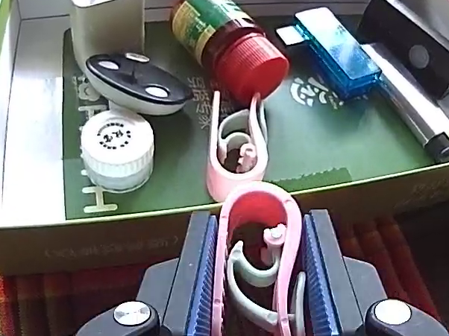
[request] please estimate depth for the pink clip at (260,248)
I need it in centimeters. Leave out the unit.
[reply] 12.2
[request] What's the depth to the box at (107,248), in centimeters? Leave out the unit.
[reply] 13.5
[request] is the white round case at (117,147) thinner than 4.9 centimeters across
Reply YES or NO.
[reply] YES
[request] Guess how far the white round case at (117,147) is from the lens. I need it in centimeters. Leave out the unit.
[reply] 15.8
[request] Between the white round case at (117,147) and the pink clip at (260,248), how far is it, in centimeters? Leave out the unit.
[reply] 6.7
